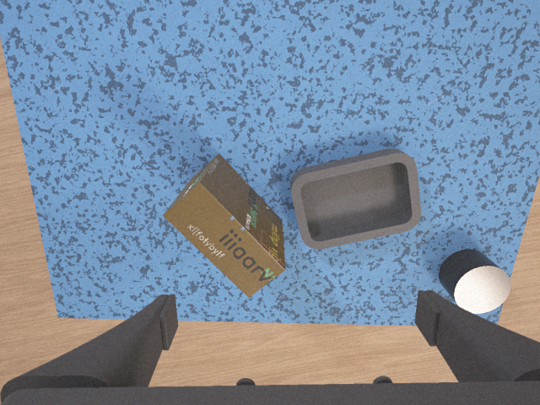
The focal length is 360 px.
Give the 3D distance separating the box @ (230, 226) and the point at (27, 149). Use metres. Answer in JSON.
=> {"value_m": 0.210}
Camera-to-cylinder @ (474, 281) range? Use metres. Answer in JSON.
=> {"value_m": 0.319}
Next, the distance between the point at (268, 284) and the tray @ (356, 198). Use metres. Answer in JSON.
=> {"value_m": 0.121}
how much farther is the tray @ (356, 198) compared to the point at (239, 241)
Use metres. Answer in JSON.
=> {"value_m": 0.084}
